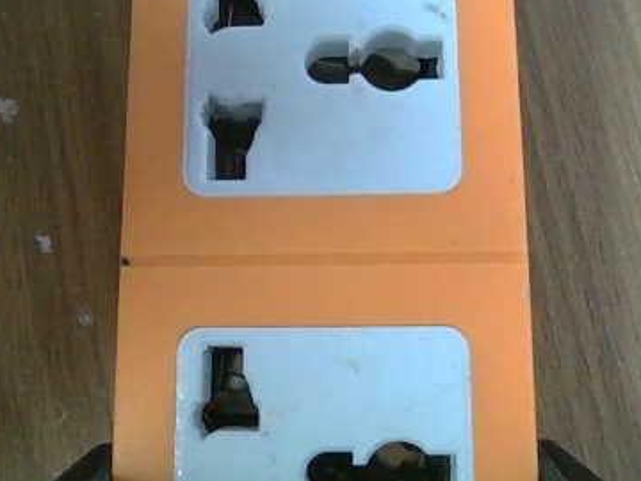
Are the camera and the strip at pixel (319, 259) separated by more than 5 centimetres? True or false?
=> True
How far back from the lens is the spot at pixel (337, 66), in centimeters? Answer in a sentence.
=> The camera is 8.9 centimetres from the spot at pixel (337, 66).
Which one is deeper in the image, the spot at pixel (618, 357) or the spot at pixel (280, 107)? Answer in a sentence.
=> My answer is the spot at pixel (618, 357).
